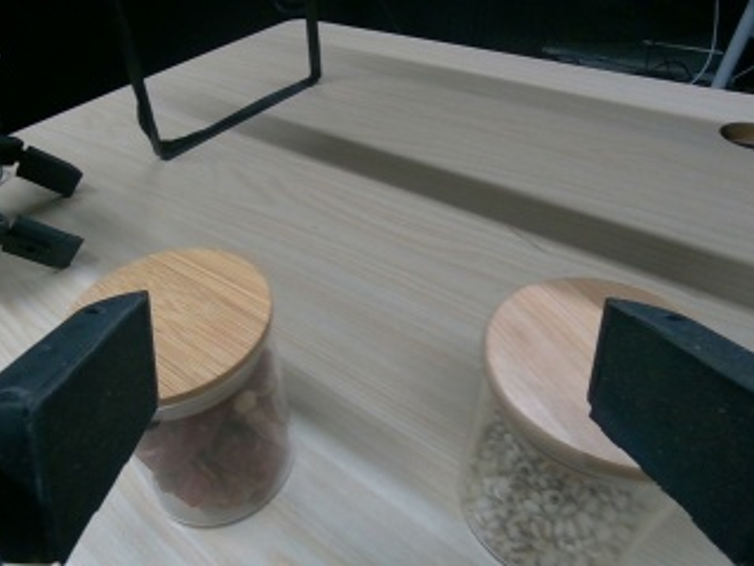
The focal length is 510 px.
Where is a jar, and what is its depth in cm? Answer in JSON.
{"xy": [215, 453], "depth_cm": 16.5}
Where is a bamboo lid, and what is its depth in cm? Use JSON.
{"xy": [206, 286], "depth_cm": 17.1}
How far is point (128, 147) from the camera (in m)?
0.447
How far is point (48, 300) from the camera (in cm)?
30.4
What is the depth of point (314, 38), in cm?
50.2
